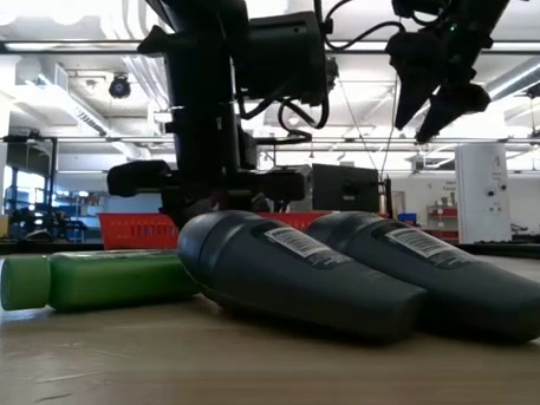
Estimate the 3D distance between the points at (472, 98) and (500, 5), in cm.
12.7
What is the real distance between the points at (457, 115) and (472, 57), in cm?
7.6
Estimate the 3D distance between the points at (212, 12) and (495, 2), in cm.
36.4
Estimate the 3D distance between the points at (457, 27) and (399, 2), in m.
0.09
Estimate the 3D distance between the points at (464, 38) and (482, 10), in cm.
3.6
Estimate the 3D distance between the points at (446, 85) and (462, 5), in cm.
9.7
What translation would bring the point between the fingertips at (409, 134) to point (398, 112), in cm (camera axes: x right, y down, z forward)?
-2.4, -2.4, -2.3
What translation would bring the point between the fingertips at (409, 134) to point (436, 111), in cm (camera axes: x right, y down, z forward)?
4.3, -3.3, 1.3
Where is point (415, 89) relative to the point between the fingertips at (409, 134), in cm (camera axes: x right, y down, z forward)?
-1.0, -5.0, -3.9
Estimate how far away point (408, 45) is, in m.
0.45
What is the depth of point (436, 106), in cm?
53.8
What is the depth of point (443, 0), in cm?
50.0
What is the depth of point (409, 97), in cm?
48.8
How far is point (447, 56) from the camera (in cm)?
47.9
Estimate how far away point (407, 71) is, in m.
0.48
